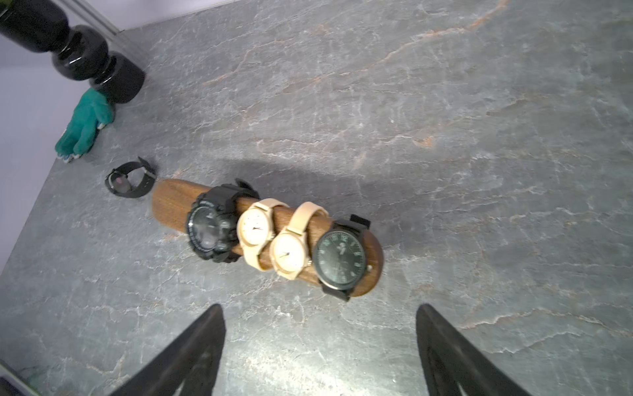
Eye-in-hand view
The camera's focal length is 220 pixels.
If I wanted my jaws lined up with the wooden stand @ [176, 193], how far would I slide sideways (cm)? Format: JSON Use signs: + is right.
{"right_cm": -15.3}
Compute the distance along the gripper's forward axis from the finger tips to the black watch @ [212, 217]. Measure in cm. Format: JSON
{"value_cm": 10.1}
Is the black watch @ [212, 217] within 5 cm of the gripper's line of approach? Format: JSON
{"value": false}
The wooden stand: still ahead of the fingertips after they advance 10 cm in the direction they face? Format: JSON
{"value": true}
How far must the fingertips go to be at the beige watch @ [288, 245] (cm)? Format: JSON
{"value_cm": 8.4}
